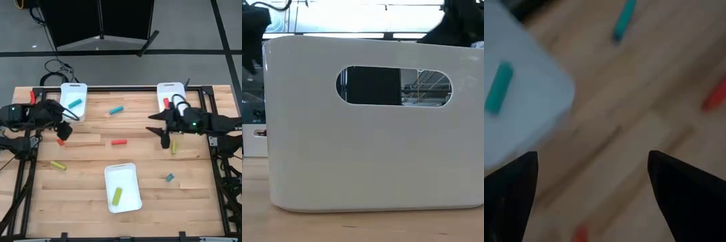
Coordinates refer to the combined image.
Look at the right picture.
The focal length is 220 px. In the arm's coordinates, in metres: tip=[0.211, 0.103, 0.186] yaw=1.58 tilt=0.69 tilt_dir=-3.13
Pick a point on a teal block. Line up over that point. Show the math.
Teal block: pixel (497, 88)
Where the gripper would land: (582, 187)
Error right in the picture ≈ -0.099 m
Error up in the picture ≈ 0.106 m
Picture right, in the arm's axes = (cos(yaw), sin(yaw)) = (cos(1.58), sin(1.58)) = (-0.009, 1.000)
Picture up, in the arm's axes = (-sin(yaw), cos(yaw)) = (-1.000, -0.009)
Move = error right · picture right + error up · picture up = -0.099 · (-0.009, 1.000) + 0.106 · (-1.000, -0.009) = (-0.105, -0.100) m
Goal = tip + move = (0.211, 0.103) + (-0.105, -0.100) = (0.106, 0.003) m
Length of the move = √((-0.105)² + (-0.100)²) = 0.145 m
Lined up to begin with (within 0.02 m)? 0.145 ≥ 0.02, so no
